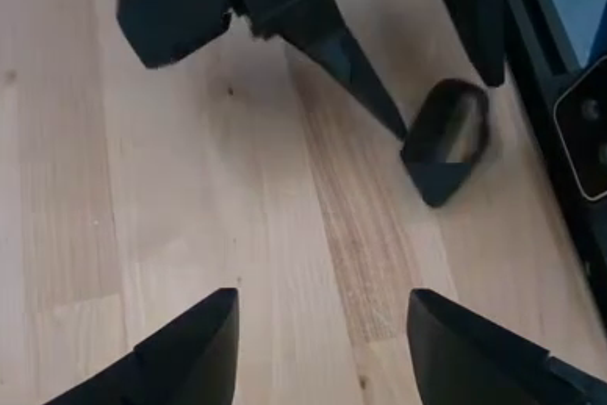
the small black clip maximum length: 5 cm
gripper opening for the small black clip: 3 cm
depth of the small black clip: 21 cm
